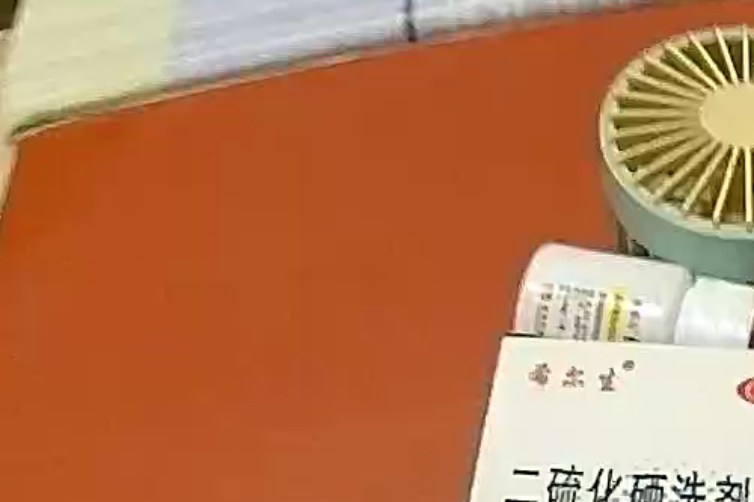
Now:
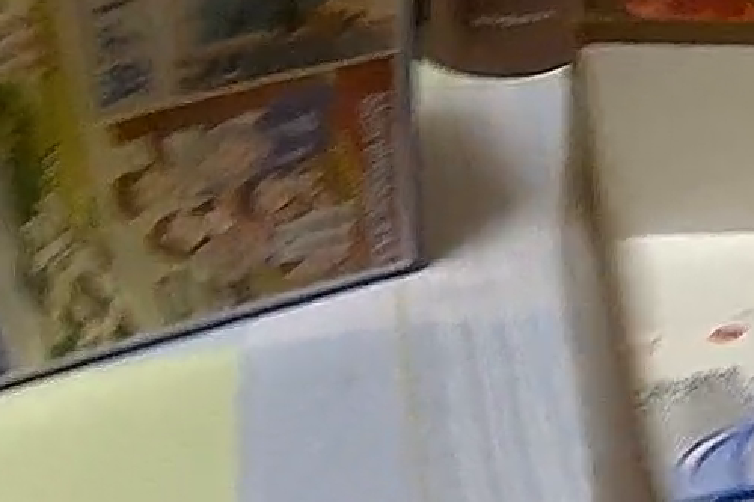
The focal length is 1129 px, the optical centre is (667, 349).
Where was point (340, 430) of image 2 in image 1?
out of view
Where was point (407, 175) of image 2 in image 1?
out of view
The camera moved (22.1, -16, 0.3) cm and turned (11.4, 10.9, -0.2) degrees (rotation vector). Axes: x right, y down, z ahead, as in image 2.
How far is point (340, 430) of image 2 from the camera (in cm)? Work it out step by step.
In image 1: out of view, so can't triangulate
Depth ≈ 42.5 cm
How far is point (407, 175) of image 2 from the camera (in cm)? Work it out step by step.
In image 1: out of view, so can't triangulate
Depth ≈ 44.7 cm
